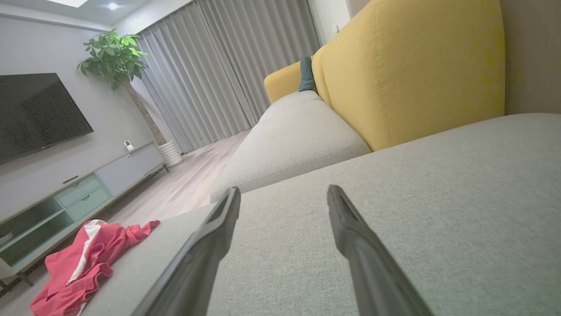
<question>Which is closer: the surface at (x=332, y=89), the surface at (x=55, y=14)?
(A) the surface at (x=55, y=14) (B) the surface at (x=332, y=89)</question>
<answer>B</answer>
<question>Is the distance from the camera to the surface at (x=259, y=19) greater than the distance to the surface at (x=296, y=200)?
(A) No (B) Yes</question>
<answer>B</answer>
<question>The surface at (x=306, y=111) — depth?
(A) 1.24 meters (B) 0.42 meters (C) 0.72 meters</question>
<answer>A</answer>
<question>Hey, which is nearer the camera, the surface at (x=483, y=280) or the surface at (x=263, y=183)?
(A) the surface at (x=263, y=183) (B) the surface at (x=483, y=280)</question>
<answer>B</answer>
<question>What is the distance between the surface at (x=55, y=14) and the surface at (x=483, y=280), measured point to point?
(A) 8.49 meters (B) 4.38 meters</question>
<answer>B</answer>
